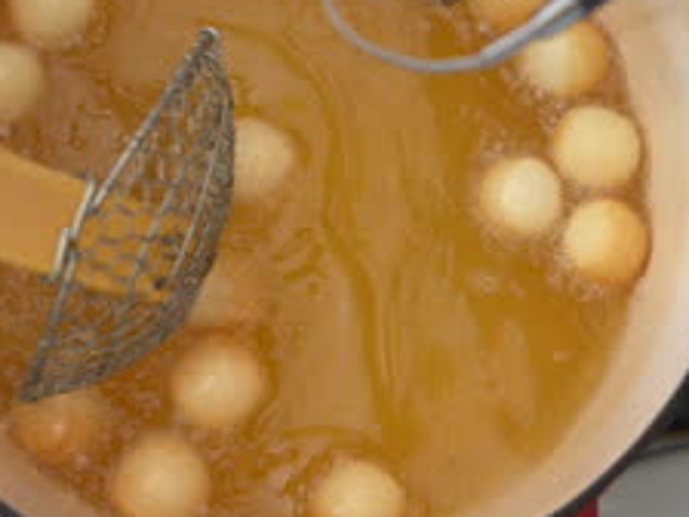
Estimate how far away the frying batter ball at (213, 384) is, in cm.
57.4
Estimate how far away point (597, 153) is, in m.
0.609
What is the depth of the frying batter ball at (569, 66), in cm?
61.4
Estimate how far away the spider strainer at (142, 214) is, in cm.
54.4
